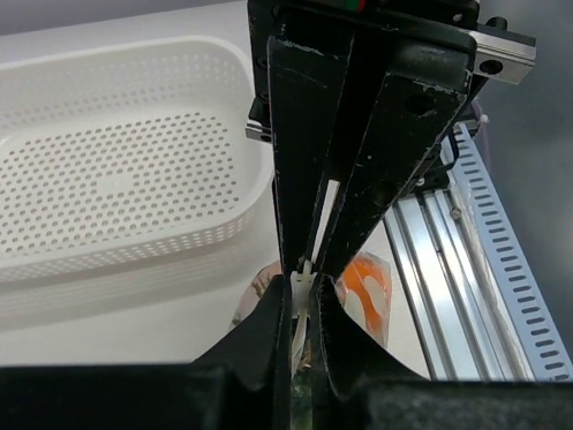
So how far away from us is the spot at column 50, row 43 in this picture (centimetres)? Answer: 62.5 centimetres
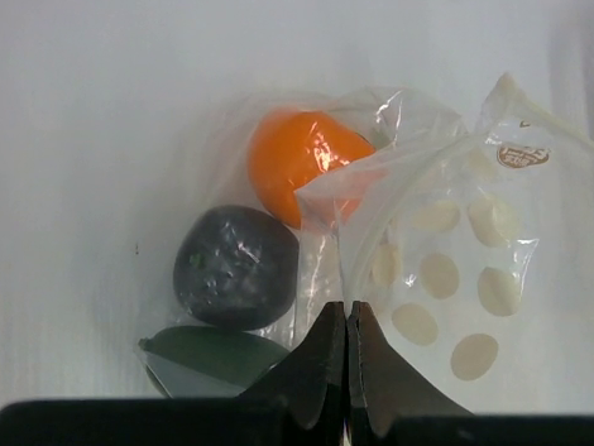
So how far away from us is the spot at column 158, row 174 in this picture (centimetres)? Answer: 29.0 centimetres
